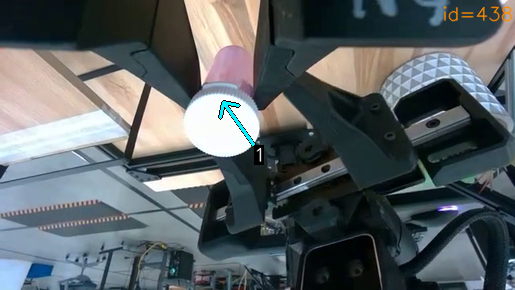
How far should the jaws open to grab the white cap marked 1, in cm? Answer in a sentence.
A grasp on the white cap marked 1 requires a jaw opening of about 3 centimeters.

